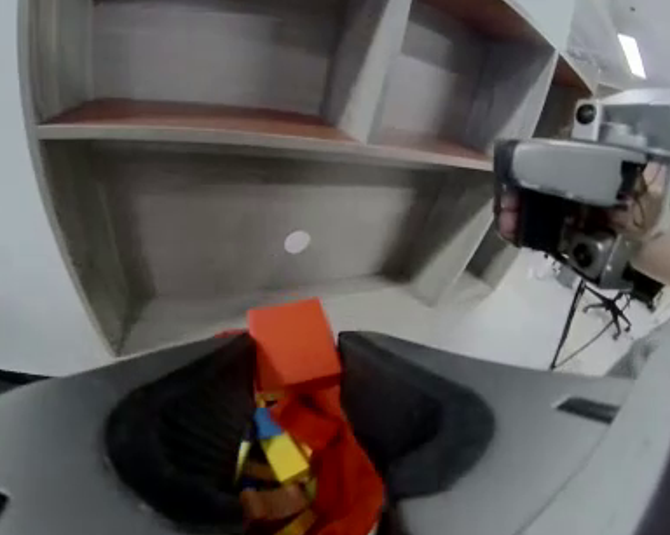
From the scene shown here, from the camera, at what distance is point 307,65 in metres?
0.265

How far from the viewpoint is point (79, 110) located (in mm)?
138

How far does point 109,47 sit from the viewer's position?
0.148 m

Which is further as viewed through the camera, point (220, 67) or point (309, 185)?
point (309, 185)

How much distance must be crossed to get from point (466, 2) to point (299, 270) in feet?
1.689

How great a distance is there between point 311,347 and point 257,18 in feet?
1.089

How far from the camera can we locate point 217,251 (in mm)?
407

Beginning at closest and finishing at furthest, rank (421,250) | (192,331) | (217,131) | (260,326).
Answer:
(260,326)
(217,131)
(192,331)
(421,250)

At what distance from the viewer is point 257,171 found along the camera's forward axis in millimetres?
340

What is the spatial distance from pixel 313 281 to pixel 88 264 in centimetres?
41.2

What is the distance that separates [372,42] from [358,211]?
303 millimetres

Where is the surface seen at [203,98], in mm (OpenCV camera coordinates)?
(-151, -196, 239)

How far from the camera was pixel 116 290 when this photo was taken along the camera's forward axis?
0.321 m

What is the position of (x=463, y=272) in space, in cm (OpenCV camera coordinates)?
(37.2, 2.4, 76.3)

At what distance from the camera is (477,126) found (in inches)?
16.76

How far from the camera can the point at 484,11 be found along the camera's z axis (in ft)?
0.756

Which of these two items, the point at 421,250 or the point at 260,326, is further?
the point at 421,250

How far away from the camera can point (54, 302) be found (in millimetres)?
321

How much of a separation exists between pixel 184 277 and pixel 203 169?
0.685 feet

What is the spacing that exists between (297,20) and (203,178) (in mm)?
242

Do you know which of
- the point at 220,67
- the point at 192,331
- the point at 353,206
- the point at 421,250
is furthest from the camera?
the point at 421,250

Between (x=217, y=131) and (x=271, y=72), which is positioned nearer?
(x=217, y=131)

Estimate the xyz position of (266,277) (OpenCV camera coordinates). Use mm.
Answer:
(-130, 23, 497)
